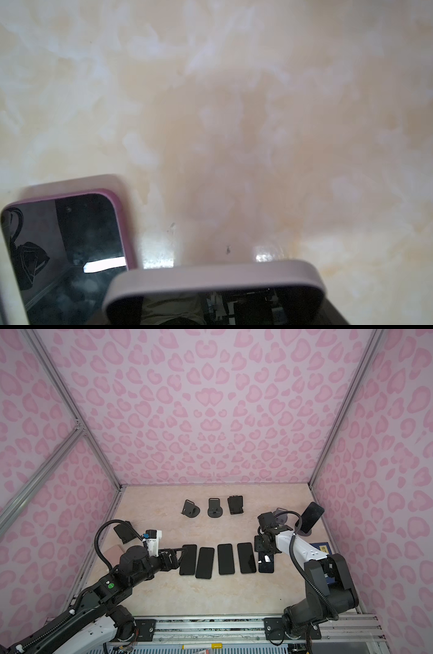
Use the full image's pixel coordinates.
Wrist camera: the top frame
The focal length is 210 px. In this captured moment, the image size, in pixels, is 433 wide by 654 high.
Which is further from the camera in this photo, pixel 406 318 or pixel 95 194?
pixel 406 318

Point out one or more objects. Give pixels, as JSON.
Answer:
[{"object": "phone", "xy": [213, 277]}]

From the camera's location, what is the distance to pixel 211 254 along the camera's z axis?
13.2 cm

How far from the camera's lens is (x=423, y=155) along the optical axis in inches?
5.14

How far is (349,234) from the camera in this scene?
0.134 meters

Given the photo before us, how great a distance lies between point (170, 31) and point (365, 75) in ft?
0.383

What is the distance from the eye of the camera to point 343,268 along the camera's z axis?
13.6 centimetres

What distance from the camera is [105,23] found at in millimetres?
120

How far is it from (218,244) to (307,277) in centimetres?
7.5

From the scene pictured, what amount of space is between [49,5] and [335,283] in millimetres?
237

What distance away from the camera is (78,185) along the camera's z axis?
0.127 meters

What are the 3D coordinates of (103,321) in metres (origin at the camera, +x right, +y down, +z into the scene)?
(-0.039, 0.051, 0.067)

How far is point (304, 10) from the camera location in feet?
0.401

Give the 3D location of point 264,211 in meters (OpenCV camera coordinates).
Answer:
(0.030, 0.030, 0.131)

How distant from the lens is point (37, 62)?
121 millimetres
